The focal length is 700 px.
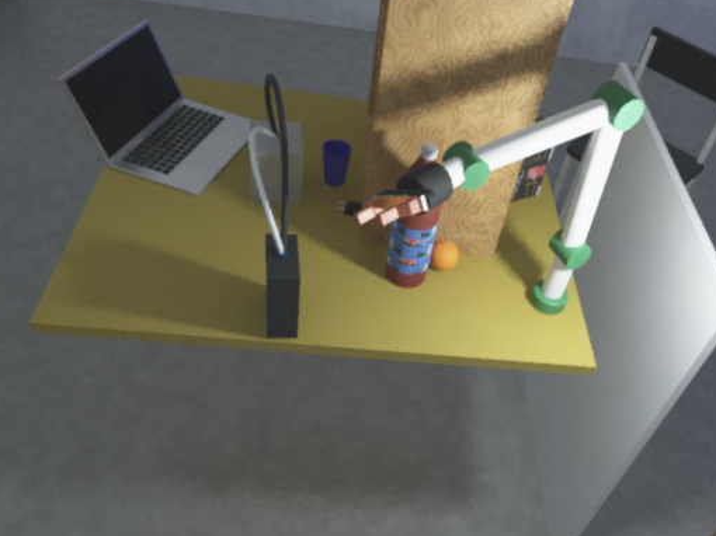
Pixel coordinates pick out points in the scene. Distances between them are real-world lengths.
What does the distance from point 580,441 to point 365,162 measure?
3.068ft

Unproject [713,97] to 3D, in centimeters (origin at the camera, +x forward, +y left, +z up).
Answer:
(256.9, -134.8, 64.9)

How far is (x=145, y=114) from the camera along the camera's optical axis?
170.1 centimetres

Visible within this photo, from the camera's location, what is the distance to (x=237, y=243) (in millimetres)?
1477

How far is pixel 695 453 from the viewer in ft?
7.33

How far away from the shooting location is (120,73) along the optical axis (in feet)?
5.36

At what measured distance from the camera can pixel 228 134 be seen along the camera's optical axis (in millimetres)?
1734

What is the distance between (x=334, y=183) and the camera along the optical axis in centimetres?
163.9

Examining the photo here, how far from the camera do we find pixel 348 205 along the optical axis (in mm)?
1580

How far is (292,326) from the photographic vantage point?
4.199 feet

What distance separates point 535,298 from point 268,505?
1.05 m

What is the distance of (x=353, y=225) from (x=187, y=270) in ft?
1.20

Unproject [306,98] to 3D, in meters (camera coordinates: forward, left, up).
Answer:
(1.912, 0.132, 0.447)

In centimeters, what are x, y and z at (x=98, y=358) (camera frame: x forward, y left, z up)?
(231.9, 82.3, -29.3)

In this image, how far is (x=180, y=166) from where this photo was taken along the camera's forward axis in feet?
5.33
